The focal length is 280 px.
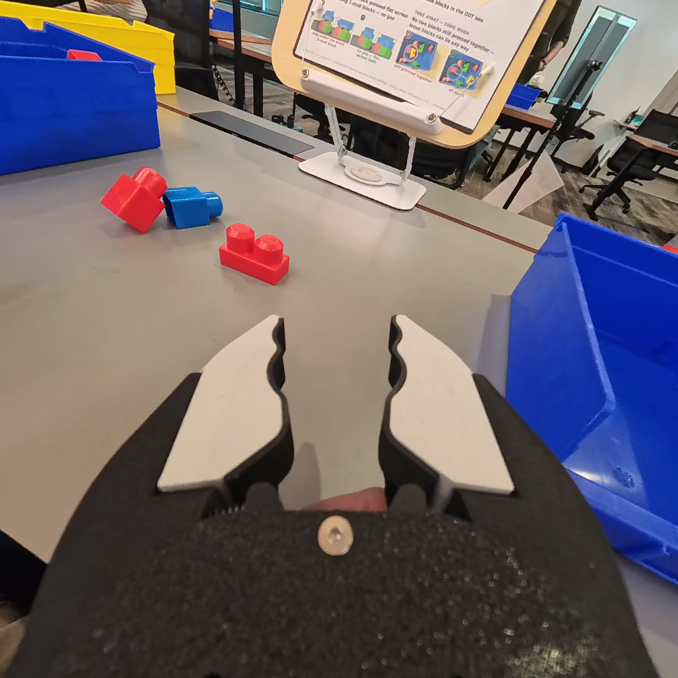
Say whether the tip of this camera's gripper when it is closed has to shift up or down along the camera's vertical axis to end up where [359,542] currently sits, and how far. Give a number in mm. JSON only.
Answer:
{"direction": "down", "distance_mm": 44}

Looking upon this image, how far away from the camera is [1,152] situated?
309 mm

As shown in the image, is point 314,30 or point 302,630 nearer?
point 302,630

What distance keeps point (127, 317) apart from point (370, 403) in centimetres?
20.5

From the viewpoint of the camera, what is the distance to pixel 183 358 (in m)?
0.21

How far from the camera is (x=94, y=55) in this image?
38.7cm

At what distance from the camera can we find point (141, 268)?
268mm

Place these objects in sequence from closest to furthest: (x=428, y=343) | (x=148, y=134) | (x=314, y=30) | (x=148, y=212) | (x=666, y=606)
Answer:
(x=428, y=343) → (x=666, y=606) → (x=148, y=212) → (x=314, y=30) → (x=148, y=134)

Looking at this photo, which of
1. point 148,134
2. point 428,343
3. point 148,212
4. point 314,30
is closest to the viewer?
point 428,343

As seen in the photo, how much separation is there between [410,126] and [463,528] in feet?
1.57

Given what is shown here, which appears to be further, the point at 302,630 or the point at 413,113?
the point at 413,113

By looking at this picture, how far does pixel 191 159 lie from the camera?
45.5 centimetres

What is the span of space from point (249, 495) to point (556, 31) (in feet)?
12.47

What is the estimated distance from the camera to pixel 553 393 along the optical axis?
173 millimetres

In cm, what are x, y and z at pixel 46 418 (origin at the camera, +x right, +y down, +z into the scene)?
(-17.2, 4.7, 16.8)

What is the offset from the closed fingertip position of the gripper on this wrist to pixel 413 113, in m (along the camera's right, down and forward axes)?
(0.099, -0.287, 0.231)

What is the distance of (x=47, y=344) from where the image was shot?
0.652 feet

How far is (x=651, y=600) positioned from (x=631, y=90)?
23.103ft

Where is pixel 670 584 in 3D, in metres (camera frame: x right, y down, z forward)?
(0.203, 0.151, 0.175)

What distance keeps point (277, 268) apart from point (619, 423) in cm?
34.5

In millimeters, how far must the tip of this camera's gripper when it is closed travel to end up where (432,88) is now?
422

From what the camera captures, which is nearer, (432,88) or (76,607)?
(76,607)

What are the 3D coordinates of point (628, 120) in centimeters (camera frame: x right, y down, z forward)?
(447.5, -338.7, 440.4)

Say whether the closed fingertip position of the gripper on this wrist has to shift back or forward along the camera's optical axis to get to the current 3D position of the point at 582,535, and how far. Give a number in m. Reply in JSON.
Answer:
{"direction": "back", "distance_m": 0.091}

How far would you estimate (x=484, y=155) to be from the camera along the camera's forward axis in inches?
155.07

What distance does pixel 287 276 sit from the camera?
1.000 ft

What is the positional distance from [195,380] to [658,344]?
483 mm
